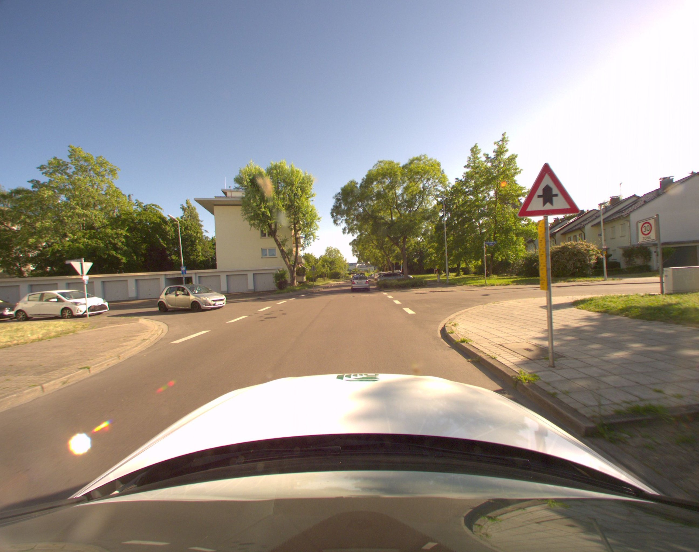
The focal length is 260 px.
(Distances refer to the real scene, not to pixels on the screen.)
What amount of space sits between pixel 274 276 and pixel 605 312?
1156 inches

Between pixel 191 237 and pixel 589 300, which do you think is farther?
pixel 191 237

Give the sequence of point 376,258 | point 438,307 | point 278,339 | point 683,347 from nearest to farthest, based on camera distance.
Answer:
point 683,347
point 278,339
point 438,307
point 376,258

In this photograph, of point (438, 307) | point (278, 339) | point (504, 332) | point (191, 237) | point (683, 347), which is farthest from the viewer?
point (191, 237)

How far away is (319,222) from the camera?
119 feet

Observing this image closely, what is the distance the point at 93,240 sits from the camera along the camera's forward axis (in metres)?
28.8

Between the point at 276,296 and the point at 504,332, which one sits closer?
the point at 504,332

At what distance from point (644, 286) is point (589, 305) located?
10510 mm

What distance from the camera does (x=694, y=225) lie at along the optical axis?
26278mm

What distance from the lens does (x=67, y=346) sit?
21.5 ft

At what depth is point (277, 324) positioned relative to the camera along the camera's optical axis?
868 cm

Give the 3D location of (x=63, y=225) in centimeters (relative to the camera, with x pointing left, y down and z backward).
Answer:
(3735, -621, -3357)

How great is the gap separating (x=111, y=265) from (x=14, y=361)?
36455 millimetres

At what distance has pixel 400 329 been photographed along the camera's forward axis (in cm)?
719

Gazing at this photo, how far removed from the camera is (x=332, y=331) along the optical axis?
710 centimetres

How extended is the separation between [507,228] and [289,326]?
2703 centimetres

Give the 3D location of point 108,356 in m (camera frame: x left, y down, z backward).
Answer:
(5.29, 1.74, -5.61)

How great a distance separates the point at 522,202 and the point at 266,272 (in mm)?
30304

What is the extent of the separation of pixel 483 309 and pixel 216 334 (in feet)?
29.1

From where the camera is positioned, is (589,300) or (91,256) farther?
(91,256)

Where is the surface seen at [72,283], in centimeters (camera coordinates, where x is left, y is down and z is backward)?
(2899, 94, -2694)

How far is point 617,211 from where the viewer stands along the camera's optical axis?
3386 centimetres

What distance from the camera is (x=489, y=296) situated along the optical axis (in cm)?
1408
